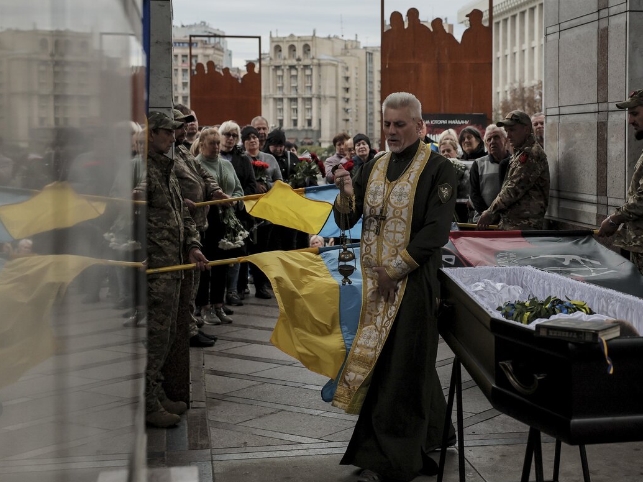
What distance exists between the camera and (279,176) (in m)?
11.6

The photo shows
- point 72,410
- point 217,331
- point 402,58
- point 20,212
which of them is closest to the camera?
point 20,212

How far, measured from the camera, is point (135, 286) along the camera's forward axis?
303 cm

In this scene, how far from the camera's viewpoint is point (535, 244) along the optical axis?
6574mm

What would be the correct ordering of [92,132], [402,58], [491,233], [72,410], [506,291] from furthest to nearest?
[402,58]
[491,233]
[506,291]
[92,132]
[72,410]

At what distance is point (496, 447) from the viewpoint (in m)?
5.46

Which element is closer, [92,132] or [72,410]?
[72,410]

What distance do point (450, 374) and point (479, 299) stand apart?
393cm

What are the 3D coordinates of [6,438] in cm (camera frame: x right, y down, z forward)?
(-28, 17, 79)

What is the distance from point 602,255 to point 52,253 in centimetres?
593

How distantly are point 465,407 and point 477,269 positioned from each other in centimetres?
208

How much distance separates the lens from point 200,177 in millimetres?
8200

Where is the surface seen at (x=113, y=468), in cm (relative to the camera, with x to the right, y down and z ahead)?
(-45, 50, 195)

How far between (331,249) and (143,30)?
1866 millimetres

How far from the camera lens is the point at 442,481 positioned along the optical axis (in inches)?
189

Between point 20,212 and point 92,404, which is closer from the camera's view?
point 20,212

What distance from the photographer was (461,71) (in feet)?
53.4

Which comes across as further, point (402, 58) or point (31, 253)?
point (402, 58)

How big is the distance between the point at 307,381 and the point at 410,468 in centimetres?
253

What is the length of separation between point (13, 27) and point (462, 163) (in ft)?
32.6

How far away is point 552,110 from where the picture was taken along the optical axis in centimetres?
885

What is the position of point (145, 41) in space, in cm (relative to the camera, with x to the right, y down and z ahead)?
(-119, -134, 601)

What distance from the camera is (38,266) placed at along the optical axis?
92 cm
